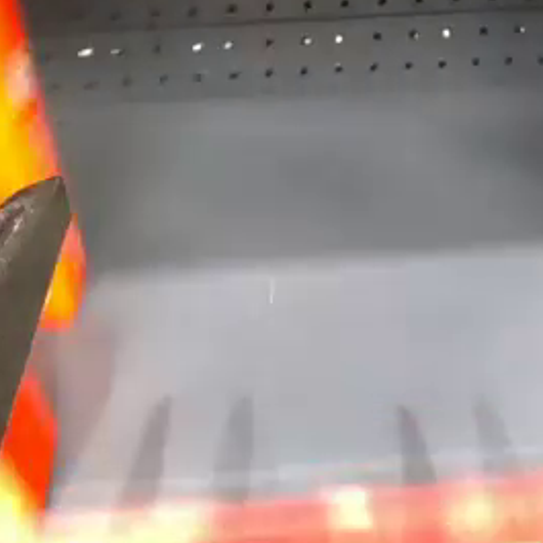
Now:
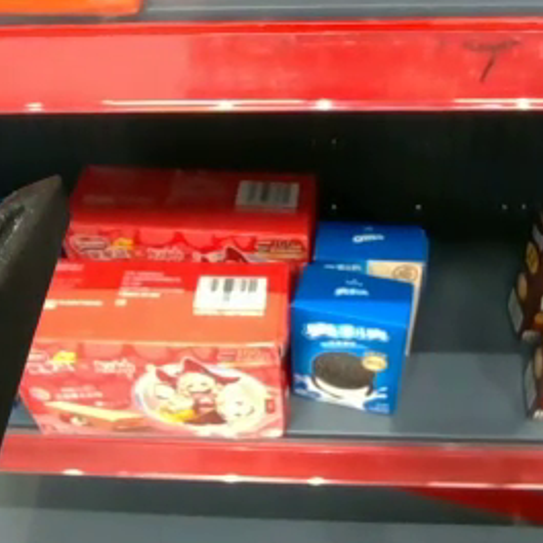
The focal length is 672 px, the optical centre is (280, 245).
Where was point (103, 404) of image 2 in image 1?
out of view
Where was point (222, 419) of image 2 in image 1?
out of view
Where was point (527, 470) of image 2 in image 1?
out of view
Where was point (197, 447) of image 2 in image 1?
out of view
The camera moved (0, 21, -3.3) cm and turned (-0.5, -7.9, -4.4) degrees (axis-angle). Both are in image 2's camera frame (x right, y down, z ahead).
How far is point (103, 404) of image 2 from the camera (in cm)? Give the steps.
Same point in image 1: out of view, so can't triangulate
Estimated depth ≈ 70.6 cm
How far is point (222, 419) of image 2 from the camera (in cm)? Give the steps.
Same point in image 1: out of view, so can't triangulate
Estimated depth ≈ 70.5 cm
